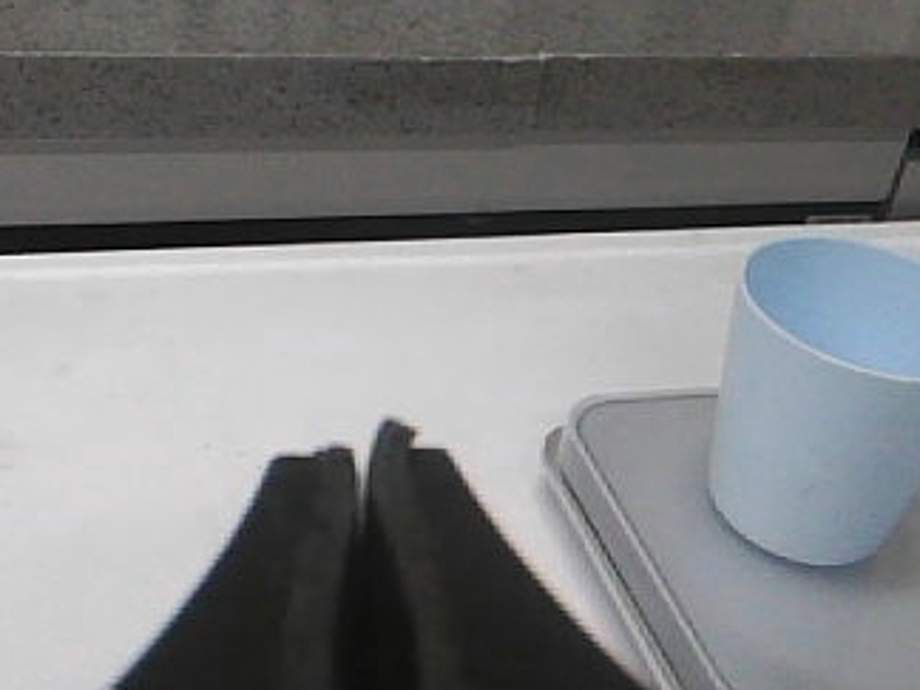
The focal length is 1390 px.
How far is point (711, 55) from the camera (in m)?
0.641
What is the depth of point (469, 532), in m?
0.103
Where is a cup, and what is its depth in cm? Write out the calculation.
Position in the image: (875, 342)
Opposite edges: (754, 540), (898, 253)
Size in pixels = sqrt((898 - 754)**2 + (540 - 253)**2) = 321 px
Real size ~ 10.2 cm
Depth = focal length * real size / size in pixels = 1390 * 10.2 / 321 = 44.2 cm
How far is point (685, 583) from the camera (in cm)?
42.6
